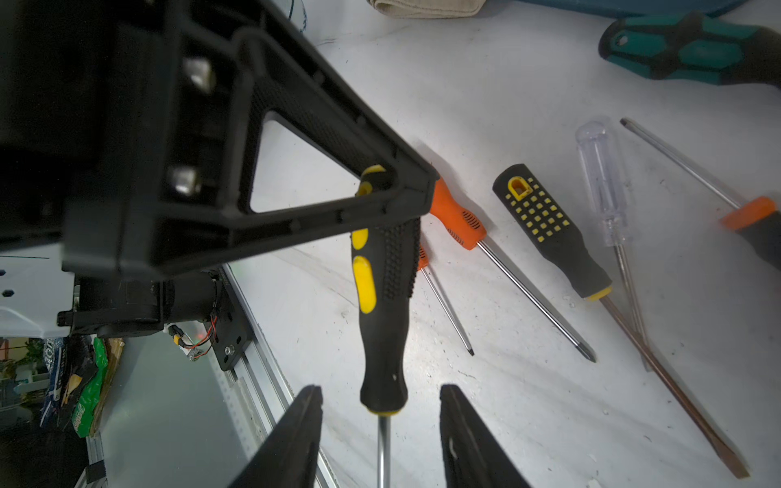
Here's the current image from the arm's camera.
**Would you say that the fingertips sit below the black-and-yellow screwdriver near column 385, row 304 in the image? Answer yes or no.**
Yes

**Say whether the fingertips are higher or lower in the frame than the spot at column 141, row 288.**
Lower

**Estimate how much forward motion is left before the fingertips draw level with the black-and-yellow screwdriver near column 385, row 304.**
Approx. 16 millimeters

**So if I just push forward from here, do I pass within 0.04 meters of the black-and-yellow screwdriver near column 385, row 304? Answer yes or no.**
Yes

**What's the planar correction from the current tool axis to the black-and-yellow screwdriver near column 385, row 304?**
Right by 1 millimeter and up by 26 millimeters

